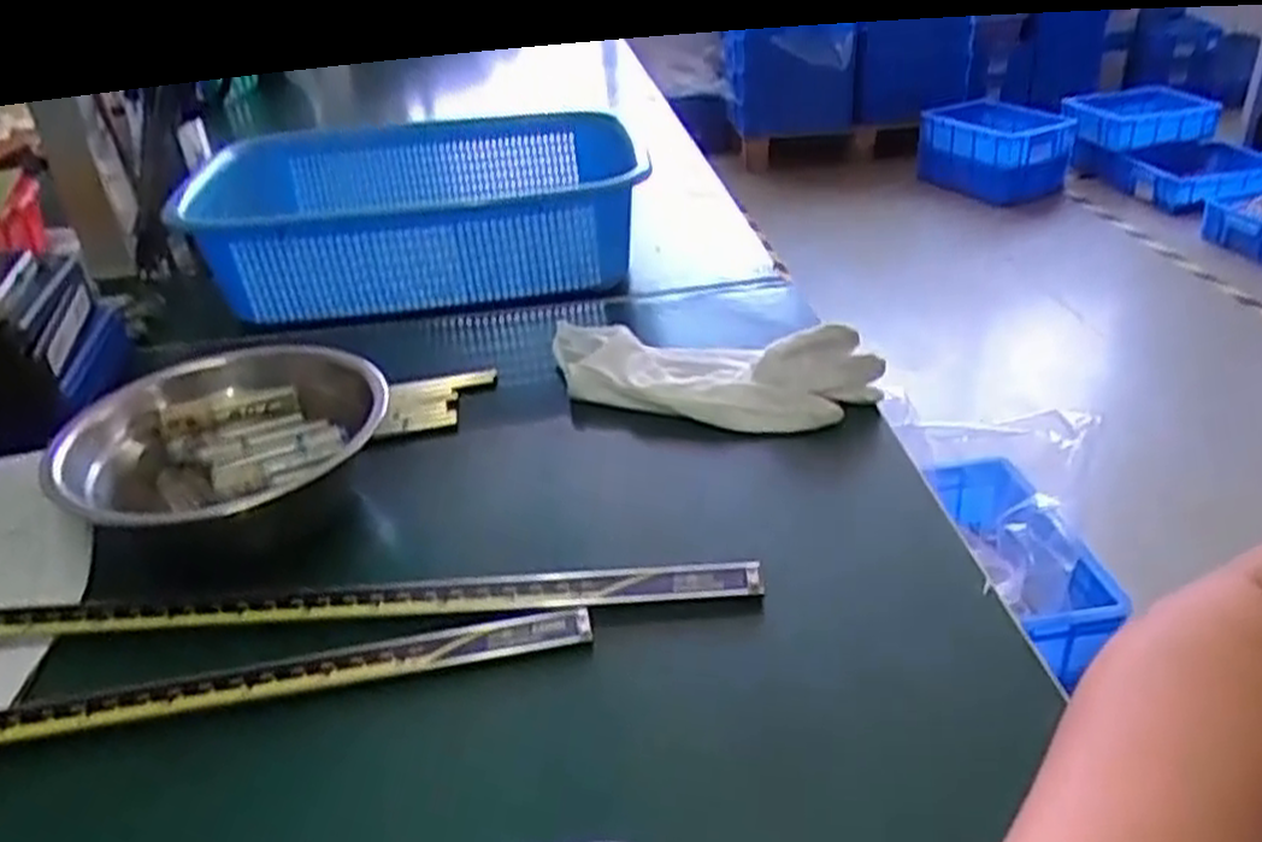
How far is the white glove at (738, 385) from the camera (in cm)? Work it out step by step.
Edge pixels: (559, 369), (885, 371)
Actual size: about 17.2 cm
Apparent size = sqrt((885 - 559)^2 + (371 - 369)^2) = 326 px
Focal length: about 940 px
Distance from the camera = focal length * actual size / apparent size = 940 * 17.2 / 326 = 49.6 cm
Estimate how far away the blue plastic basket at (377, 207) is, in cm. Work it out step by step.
Edge pixels: (162, 219), (650, 173)
Actual size: about 31.8 cm
Apparent size = sqrt((650 - 162)^2 + (219 - 173)^2) = 490 px
Distance from the camera = focal length * actual size / apparent size = 940 * 31.8 / 490 = 61.0 cm
